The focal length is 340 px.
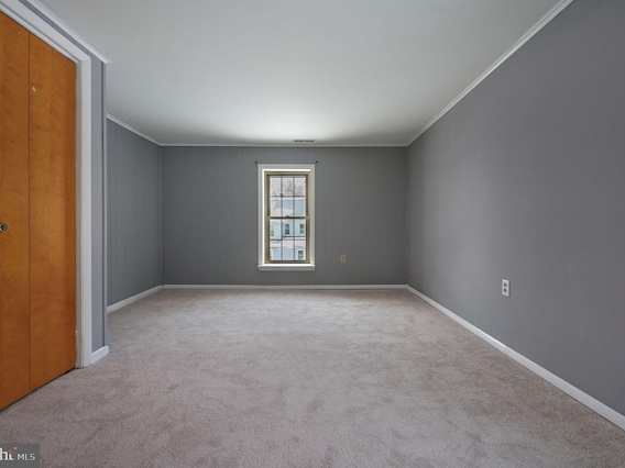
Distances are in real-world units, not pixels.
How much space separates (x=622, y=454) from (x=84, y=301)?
3.17m

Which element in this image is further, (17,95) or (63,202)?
(63,202)

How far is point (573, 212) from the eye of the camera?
200cm

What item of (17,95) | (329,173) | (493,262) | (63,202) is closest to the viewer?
(17,95)

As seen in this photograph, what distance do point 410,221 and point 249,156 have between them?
2.82m

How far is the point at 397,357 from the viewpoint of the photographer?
263 centimetres

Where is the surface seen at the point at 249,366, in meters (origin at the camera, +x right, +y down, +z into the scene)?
(-0.46, 0.96, 2.48)

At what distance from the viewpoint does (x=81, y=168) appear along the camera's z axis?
96.1 inches

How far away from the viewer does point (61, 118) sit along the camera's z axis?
231cm

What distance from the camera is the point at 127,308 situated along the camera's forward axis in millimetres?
4310

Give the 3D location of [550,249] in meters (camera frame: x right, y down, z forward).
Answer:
(1.54, 0.10, 2.20)

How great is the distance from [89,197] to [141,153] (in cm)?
278

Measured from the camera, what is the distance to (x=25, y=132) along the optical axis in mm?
2025

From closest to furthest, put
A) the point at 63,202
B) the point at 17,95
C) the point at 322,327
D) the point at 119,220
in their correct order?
the point at 17,95 < the point at 63,202 < the point at 322,327 < the point at 119,220

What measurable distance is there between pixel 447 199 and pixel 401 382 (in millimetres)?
2405

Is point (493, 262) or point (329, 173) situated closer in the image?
point (493, 262)

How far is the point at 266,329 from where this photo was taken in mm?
3403

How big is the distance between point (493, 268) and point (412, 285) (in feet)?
8.24

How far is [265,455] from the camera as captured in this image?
1.50 metres

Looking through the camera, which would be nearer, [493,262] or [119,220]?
[493,262]

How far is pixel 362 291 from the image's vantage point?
5438 mm

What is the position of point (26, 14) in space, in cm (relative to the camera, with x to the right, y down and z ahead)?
(-166, -127, 200)

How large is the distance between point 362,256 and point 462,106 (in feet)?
9.37
